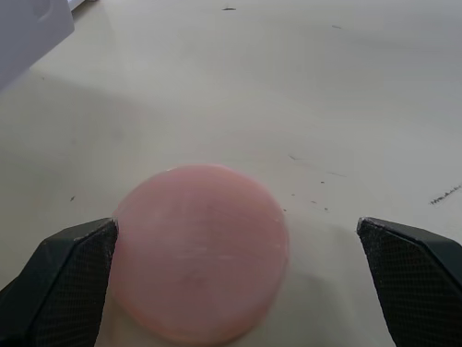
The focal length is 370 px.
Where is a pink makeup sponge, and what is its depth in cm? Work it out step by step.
Location: (201, 253)
Edge pixels: (192, 344), (206, 165)
Apparent size = sqrt((206 - 192)**2 + (344 - 165)**2) = 180 px
Physical size ~ 5.4 cm
Depth = focal length * physical size / apparent size = 370 * 5.4 / 180 = 11.1 cm
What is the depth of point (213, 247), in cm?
10.2
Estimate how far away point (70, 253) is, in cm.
7.1
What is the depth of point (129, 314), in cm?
10.2
